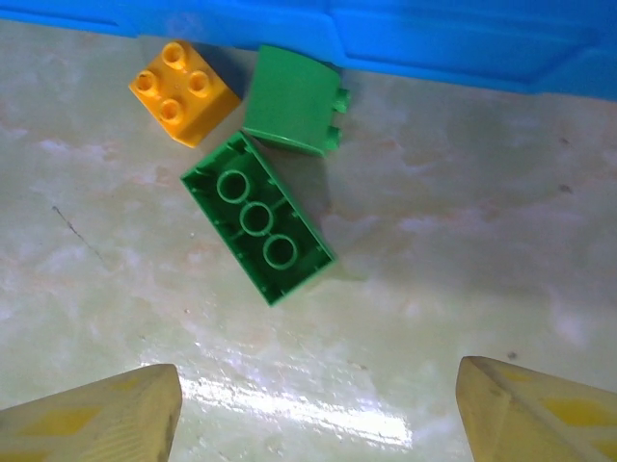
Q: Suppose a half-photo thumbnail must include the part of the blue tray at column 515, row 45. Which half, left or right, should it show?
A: right
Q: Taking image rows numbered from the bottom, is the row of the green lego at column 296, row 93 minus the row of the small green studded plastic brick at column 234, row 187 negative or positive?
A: positive
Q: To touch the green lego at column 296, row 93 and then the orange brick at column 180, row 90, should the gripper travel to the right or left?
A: left
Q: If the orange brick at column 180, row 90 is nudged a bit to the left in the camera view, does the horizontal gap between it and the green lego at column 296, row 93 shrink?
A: no
